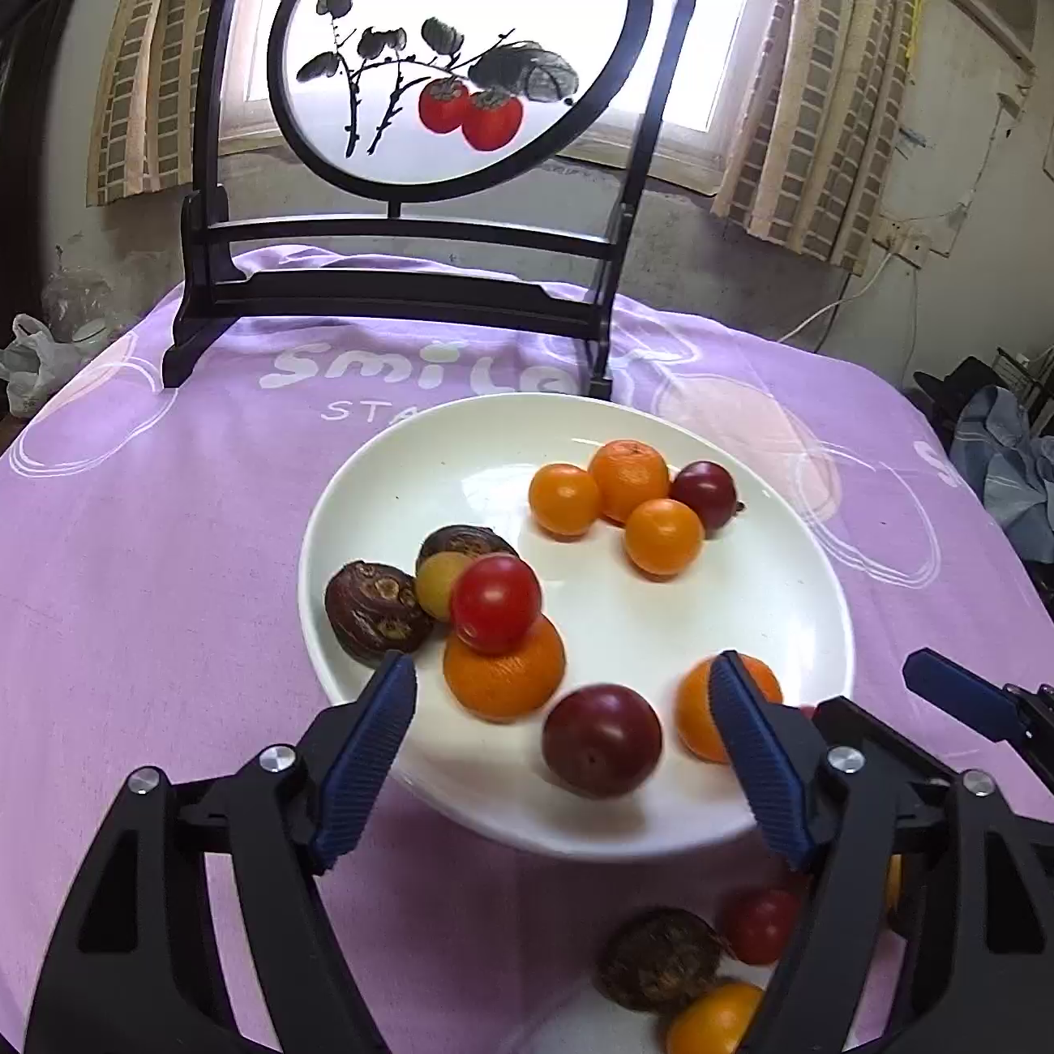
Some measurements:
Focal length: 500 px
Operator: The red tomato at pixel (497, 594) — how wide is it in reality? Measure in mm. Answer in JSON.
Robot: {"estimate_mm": 27}
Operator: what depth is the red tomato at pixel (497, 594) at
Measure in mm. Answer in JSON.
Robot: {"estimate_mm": 149}
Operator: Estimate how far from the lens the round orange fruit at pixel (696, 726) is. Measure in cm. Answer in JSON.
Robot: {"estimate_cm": 17}
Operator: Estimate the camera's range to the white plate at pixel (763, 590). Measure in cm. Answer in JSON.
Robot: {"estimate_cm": 25}
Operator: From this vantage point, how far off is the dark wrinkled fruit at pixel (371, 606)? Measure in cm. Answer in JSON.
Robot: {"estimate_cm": 17}
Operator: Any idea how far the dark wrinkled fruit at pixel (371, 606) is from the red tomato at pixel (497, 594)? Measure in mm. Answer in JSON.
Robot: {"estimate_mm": 53}
